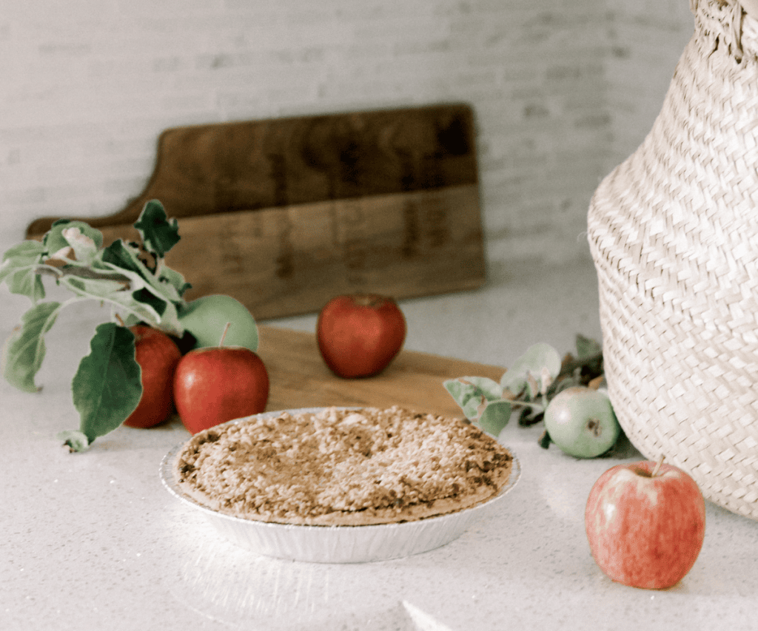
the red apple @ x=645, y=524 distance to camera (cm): 78.7
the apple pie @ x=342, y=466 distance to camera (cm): 88.1
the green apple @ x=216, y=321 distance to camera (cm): 112.7
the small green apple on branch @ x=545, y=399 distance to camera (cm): 103.4
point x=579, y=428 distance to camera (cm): 98.4
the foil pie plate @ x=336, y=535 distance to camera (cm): 81.3
